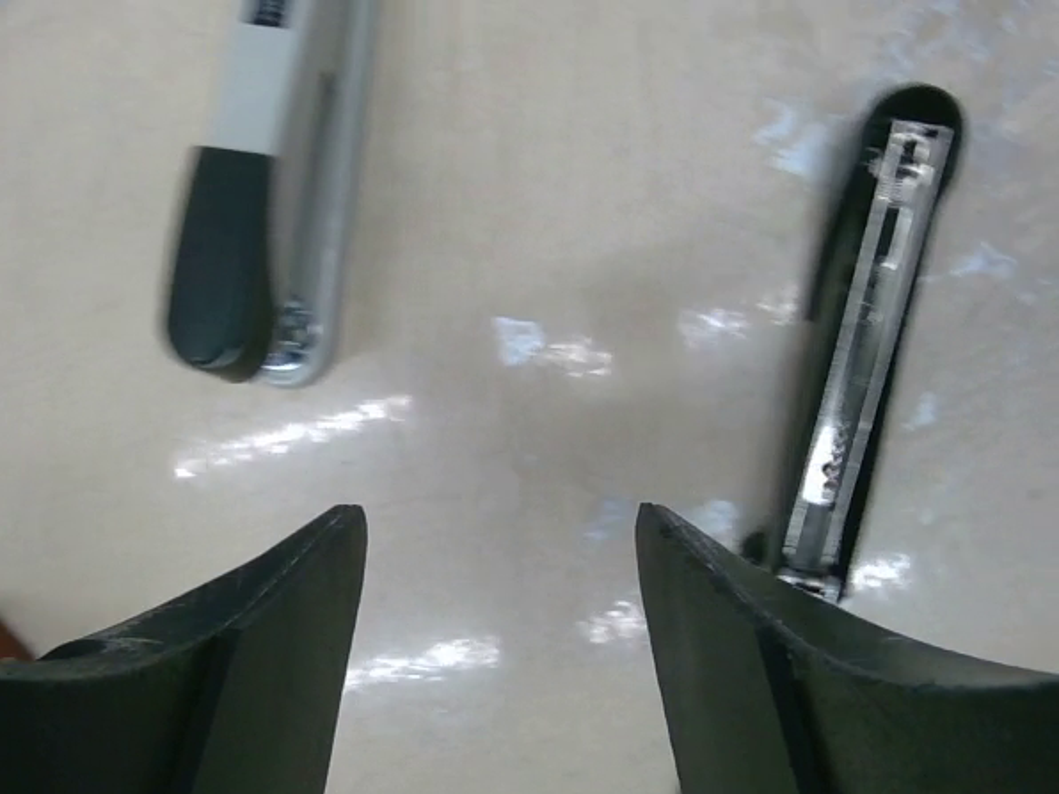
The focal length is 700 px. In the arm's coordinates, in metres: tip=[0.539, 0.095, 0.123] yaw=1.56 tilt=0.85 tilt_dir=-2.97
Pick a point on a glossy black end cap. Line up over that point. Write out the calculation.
Glossy black end cap: at (219, 309)
Where the gripper would land: (558, 474)
Gap right in the picture ≈ -0.088 m
Gap up in the picture ≈ 0.052 m
Picture right, in the arm's axes = (cos(yaw), sin(yaw)) = (cos(1.56), sin(1.56)) = (0.011, 1.000)
Picture up, in the arm's axes = (-sin(yaw), cos(yaw)) = (-1.000, 0.011)
Move = gap right * picture right + gap up * picture up = -0.088 * (0.011, 1.000) + 0.052 * (-1.000, 0.011) = (-0.053, -0.087) m
Target = tip + move = (0.539, 0.095) + (-0.053, -0.087) = (0.486, 0.008) m
Distance to move = sqrt((-0.053)^2 + (-0.087)^2) = 0.102 m
Lined up before moving (within 0.02 m)? 0.102 >= 0.02, so no
